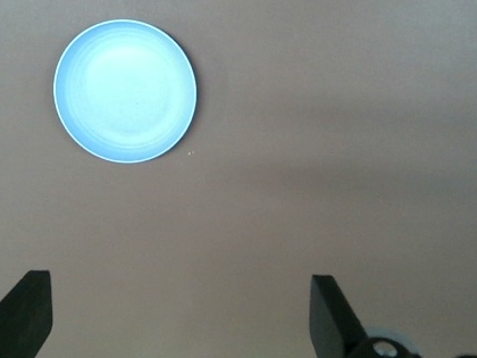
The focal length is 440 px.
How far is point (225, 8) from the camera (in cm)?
60.7
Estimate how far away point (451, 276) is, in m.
0.677
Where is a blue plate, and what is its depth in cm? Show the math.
Location: (123, 76)
Edges: (53, 90), (195, 90)
Apparent size = 195 - 53 = 142 px
True size: about 19.7 cm
Distance = focal length * true size / apparent size = 440 * 19.7 / 142 = 61.0 cm
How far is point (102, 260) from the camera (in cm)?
68.6
